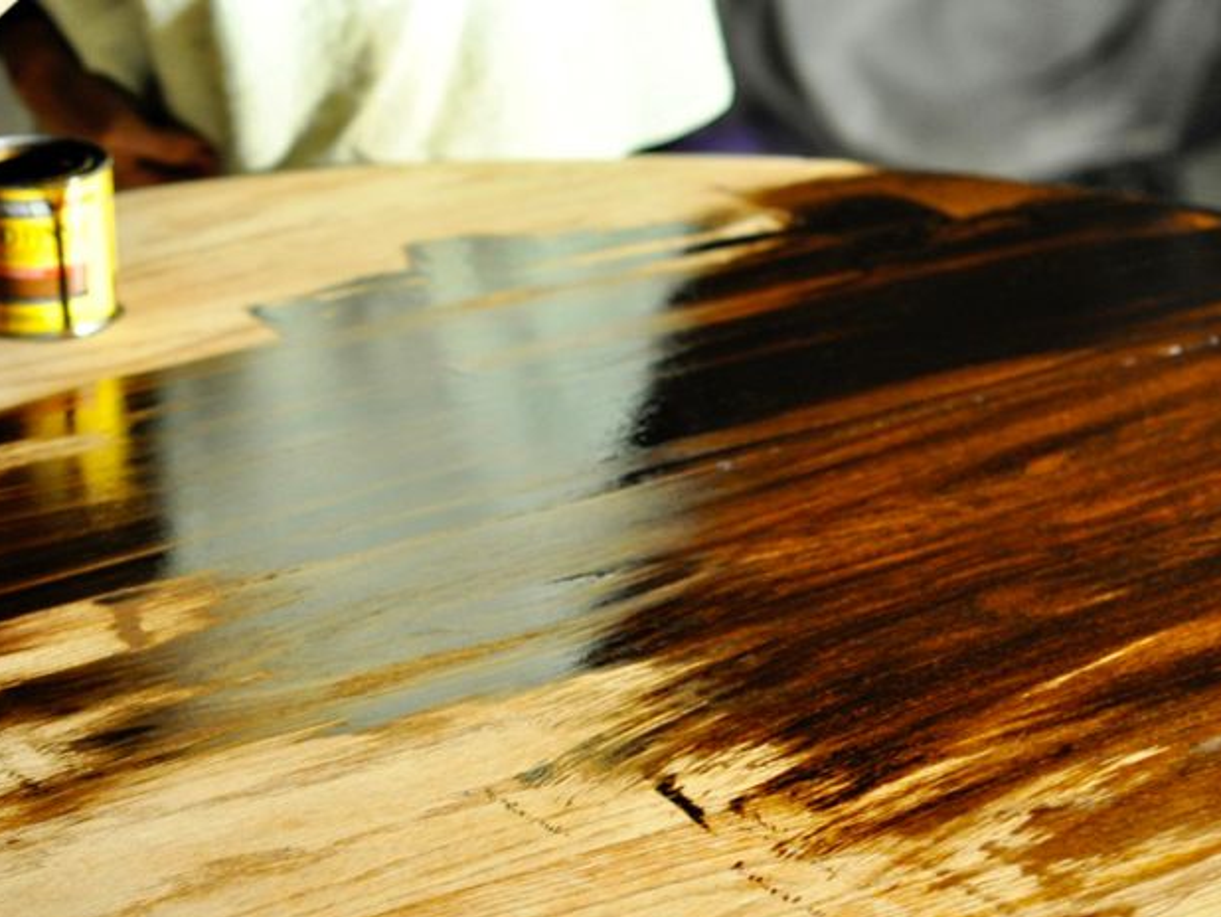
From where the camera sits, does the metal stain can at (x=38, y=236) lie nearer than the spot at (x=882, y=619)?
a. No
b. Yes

a

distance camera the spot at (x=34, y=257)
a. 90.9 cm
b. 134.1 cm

b

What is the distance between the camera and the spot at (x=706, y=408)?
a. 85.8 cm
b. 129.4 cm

b

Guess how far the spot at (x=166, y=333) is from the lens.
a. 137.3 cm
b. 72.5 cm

a

